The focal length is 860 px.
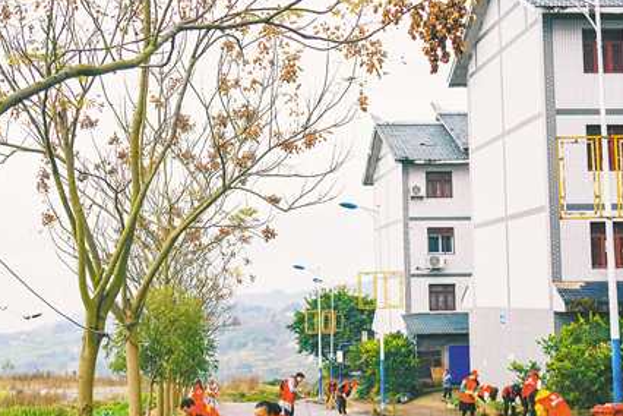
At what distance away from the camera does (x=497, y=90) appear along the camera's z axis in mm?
31518

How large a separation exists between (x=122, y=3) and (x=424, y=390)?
3434cm

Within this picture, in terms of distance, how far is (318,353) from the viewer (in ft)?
182

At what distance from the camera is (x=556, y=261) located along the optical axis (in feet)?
88.3

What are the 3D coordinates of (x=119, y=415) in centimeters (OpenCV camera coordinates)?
(-682, 734, 3004)

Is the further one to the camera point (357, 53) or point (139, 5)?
point (139, 5)

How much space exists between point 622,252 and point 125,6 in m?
20.3

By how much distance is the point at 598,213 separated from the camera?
2575 cm

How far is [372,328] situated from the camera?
55936 millimetres

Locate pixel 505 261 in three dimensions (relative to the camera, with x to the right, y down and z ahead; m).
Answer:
(6.83, 1.89, 30.78)

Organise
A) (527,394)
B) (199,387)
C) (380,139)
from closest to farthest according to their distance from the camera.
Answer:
(199,387) < (527,394) < (380,139)

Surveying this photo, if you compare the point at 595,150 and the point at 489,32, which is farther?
the point at 489,32

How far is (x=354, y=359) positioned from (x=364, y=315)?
12.1 m

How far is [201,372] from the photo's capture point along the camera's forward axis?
2239cm

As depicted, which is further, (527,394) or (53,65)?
(527,394)

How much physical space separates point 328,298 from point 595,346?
108 feet

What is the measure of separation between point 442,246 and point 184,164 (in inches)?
1104

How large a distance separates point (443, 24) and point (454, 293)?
4030 centimetres

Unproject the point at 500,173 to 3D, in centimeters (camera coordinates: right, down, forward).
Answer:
(674, -122, 3120)

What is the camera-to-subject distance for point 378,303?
4815 cm

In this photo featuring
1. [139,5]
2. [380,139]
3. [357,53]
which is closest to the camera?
[357,53]

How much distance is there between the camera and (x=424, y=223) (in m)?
45.3

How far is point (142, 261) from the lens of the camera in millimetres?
24492
